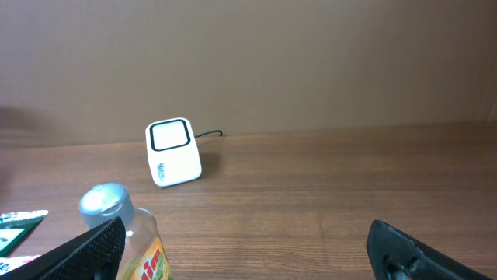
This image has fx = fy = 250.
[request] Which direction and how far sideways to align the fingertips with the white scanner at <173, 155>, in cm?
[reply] 13.1 cm left or so.
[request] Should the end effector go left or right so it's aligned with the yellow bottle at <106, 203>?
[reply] Left.
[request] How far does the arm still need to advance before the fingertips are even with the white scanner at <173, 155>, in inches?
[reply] About 12.8 in along the axis.
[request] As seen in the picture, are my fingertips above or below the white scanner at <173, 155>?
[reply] The fingertips appear below the white scanner at <173, 155> in the picture.
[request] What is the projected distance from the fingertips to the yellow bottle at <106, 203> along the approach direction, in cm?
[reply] Roughly 6.2 cm.
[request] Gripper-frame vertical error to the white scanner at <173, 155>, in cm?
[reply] The gripper should go 14.1 cm down.
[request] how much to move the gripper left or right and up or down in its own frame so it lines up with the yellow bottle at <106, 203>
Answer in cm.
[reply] Move the gripper 9.4 cm left and 3.7 cm down.
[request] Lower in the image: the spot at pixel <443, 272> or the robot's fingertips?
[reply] The spot at pixel <443, 272> is lower in the image.
